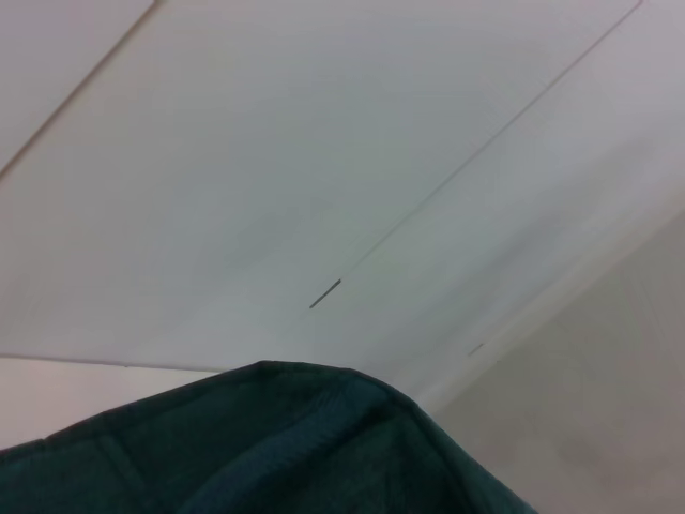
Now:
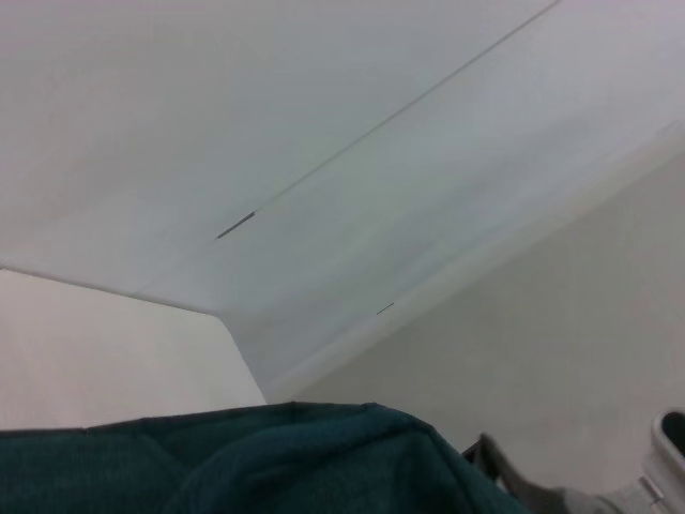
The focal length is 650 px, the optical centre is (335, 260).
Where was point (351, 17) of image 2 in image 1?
[409, 96]
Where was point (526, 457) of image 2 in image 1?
[650, 485]
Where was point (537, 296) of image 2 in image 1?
[634, 314]
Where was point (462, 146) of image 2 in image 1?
[531, 184]
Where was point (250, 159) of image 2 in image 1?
[333, 233]
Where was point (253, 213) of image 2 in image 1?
[338, 281]
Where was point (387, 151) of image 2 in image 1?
[459, 202]
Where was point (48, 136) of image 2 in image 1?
[161, 247]
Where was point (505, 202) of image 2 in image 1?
[584, 228]
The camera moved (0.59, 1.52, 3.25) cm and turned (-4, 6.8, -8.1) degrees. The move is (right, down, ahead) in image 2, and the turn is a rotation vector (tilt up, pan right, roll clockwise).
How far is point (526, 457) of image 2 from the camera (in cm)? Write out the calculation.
In image 1: (650, 485)
Lens distortion: small
With the camera's turn undone = (650, 485) rotated by (4, -6.8, 8.1) degrees = (525, 460)
Parallax in y = 460 − 457 = 3 px, too small to triangulate
Depth ≈ 153.5 cm
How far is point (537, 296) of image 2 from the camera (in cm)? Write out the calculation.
In image 1: (634, 314)
Lens distortion: small
With the camera's turn undone = (634, 314) rotated by (4, -6.8, 8.1) degrees = (537, 301)
Parallax in y = 301 − 296 = 5 px, too small to triangulate
Depth ≈ 158.0 cm
